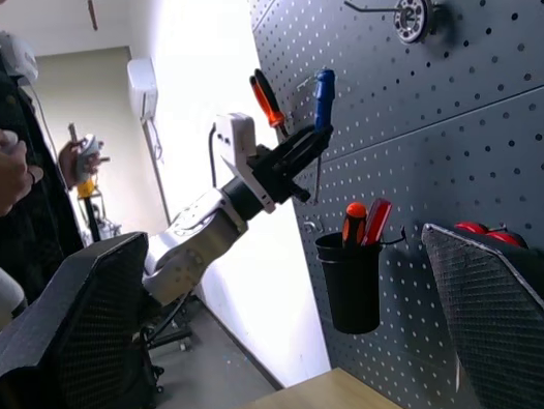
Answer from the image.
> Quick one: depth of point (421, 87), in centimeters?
43.6 centimeters
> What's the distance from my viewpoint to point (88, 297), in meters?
0.066 meters
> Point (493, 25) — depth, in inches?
13.7 inches
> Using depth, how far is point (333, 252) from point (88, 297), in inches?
17.4 inches
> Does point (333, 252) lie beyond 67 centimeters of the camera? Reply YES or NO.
NO
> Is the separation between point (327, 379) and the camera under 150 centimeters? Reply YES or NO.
YES
